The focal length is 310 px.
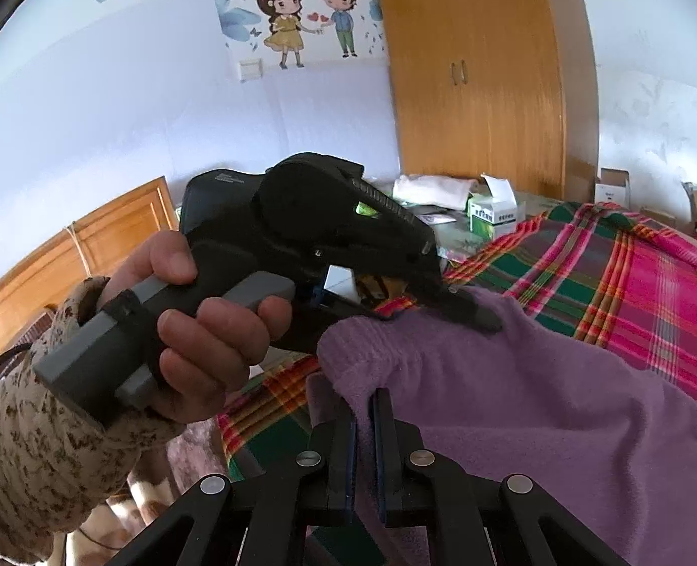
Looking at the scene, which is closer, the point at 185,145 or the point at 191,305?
the point at 191,305

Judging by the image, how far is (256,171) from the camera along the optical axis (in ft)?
3.739

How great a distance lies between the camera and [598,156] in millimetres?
1044

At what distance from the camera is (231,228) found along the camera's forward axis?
0.459ft

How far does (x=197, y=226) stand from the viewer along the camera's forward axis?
14.2 cm

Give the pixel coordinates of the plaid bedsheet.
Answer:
(648,282)

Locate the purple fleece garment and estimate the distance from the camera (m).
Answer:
(547,398), 0.139 m

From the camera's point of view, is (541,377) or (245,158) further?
(245,158)

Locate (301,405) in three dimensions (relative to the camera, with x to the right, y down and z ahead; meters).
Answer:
(-0.033, 0.082, 0.198)

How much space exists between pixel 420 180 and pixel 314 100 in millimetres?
639

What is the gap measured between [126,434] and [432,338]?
0.529ft

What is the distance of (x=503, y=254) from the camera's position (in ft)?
1.047

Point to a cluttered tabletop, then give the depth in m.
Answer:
(471, 211), 0.690 m

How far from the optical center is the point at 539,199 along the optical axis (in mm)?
888

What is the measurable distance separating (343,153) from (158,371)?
1361mm

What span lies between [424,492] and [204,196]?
0.147 meters

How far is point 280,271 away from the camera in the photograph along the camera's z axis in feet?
0.482

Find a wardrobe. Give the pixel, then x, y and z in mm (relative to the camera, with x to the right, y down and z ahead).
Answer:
(486, 80), at (484, -762, 884)

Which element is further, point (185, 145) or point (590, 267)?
point (185, 145)

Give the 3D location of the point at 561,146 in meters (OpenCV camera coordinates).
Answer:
(0.694, -0.483, 0.789)

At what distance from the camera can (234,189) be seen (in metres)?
0.132
